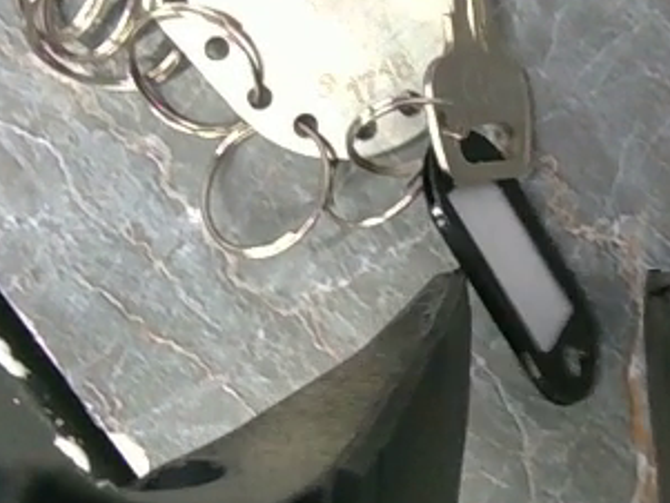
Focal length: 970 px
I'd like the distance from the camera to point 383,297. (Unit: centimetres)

16.9 centimetres

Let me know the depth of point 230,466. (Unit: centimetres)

8.1 centimetres

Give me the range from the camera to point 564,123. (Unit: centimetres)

15.5 centimetres

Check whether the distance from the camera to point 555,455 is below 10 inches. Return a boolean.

true

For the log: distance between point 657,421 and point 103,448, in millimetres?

104 millimetres

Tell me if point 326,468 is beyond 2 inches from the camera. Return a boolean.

true

